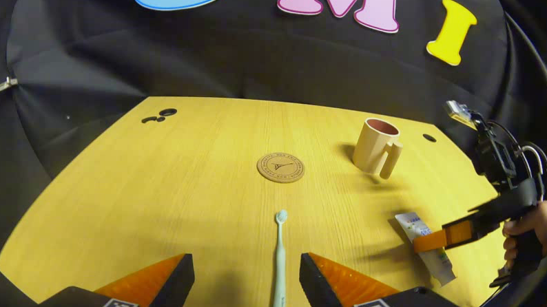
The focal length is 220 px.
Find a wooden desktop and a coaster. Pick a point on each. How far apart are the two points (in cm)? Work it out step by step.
Wooden desktop: at (138, 197), depth: about 32.1 cm
Coaster: at (280, 167), depth: about 40.5 cm
Gap across the image: about 24.2 cm
Depth gap = 40.5 - 32.1 = 8.4 cm
Distance = sqrt(gap across the image^2 + depth gap^2) = sqrt(24.2^2 + 8.4^2) = 25.6 cm
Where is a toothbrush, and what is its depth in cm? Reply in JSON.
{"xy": [280, 266], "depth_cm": 23.4}
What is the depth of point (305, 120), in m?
0.586
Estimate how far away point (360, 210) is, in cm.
31.4
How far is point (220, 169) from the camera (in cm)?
39.4
